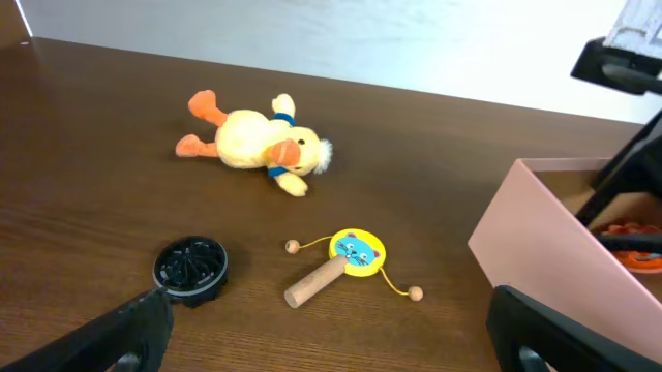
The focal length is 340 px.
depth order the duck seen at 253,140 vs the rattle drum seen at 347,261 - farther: duck
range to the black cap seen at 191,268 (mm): 242
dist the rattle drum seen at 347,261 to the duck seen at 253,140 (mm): 153
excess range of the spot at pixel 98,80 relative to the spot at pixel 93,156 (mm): 134
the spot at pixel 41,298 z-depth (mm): 233
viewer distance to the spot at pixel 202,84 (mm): 518
